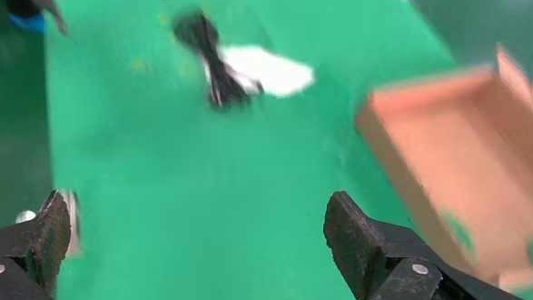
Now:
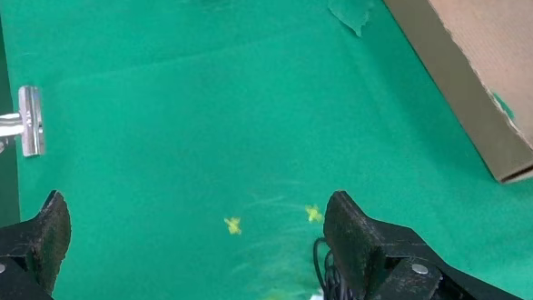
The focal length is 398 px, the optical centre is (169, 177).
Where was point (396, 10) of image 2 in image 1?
[373, 149]
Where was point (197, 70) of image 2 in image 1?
[212, 188]
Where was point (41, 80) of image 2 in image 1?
[81, 186]
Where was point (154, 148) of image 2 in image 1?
[174, 253]
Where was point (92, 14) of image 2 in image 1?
[127, 135]
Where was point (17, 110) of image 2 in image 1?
hidden
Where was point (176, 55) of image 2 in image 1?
[195, 175]
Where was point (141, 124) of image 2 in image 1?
[164, 231]
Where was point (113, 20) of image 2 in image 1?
[145, 141]
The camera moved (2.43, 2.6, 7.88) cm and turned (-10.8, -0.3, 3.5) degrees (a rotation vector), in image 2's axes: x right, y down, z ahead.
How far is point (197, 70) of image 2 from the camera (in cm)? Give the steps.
In image 1: (212, 188)
Lens distortion: small
Without the rotation = (212, 188) rotated by (10.8, 0.3, -3.5) degrees = (213, 110)
Disparity in y = 110 - 70 = 40 px
Pixels from centre = 110 - 177 = -67 px
Depth = (focal length * move down - pixels from centre * move ahead) / disparity = (398 * 2.6 - (-67) * 7.88) / 40 = (1034.8 - (-527.96)) / 40 = 1562.76 / 40 = 39.1 cm
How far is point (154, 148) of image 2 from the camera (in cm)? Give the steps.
In image 1: (174, 253)
Lens distortion: small
Without the rotation = (174, 253) rotated by (10.8, 0.3, -3.5) degrees = (178, 177)
Disparity in y = 177 - 148 = 29 px
Pixels from centre = 177 - 177 = 0 px
Depth = (focal length * move down - pixels from centre * move ahead) / disparity = (398 * 2.6 - 0 * 7.88) / 29 = (1034.8 - 0) / 29 = 1034.8 / 29 = 35.7 cm
